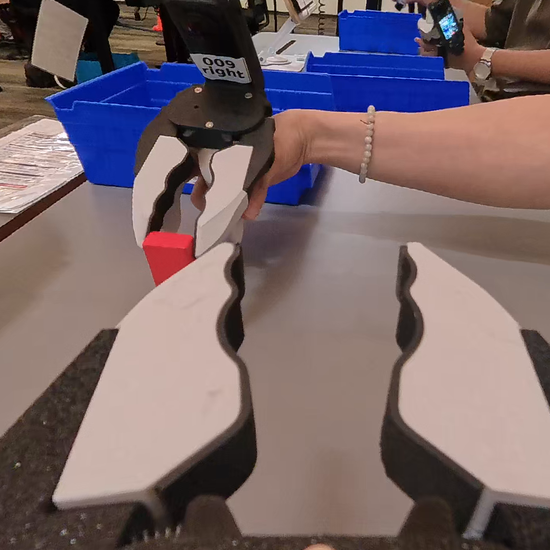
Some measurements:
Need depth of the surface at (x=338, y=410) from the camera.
28 centimetres

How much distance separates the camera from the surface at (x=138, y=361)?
9 centimetres

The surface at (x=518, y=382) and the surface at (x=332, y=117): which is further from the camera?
the surface at (x=332, y=117)

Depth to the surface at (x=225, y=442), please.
7 centimetres

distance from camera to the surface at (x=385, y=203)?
51 centimetres

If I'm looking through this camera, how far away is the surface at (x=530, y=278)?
38 centimetres

